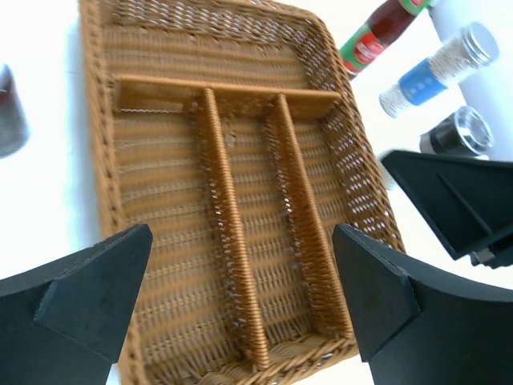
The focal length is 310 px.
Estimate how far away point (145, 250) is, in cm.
14.5
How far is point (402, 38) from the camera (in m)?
0.60
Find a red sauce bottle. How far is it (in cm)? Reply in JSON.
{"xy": [387, 23], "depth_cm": 40.0}
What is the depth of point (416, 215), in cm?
45.7
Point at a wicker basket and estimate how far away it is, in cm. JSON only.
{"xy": [291, 166], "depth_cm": 33.4}
